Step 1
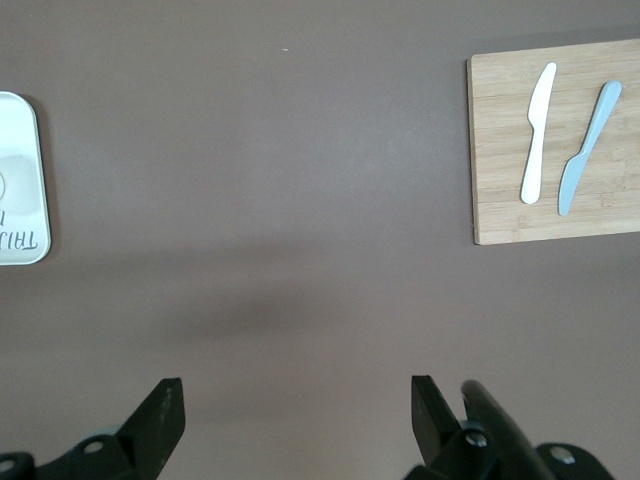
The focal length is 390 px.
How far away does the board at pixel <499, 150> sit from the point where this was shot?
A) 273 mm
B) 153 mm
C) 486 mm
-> C
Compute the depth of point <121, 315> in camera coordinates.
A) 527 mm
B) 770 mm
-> A
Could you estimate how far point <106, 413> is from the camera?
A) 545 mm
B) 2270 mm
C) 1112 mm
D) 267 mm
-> A
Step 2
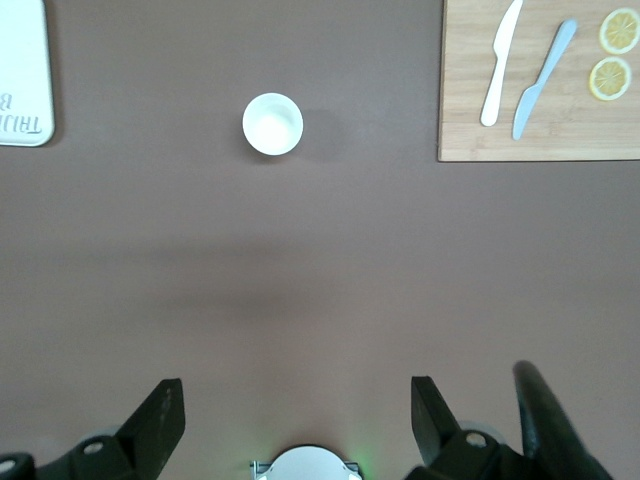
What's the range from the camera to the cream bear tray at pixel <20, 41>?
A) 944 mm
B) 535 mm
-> B
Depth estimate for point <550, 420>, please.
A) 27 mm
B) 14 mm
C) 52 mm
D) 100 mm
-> D
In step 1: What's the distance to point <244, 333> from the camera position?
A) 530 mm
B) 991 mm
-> A
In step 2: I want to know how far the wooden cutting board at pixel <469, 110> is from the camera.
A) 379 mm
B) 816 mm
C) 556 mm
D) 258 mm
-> C
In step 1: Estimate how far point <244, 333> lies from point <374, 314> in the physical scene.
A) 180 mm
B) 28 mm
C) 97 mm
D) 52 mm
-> A
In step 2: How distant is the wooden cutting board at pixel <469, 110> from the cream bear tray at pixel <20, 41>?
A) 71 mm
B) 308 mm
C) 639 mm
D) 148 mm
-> C
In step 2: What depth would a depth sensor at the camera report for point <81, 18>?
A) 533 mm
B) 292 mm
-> A
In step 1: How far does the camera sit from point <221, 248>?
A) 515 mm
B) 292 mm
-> A
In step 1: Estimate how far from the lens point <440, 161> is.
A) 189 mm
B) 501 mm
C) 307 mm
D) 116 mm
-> B
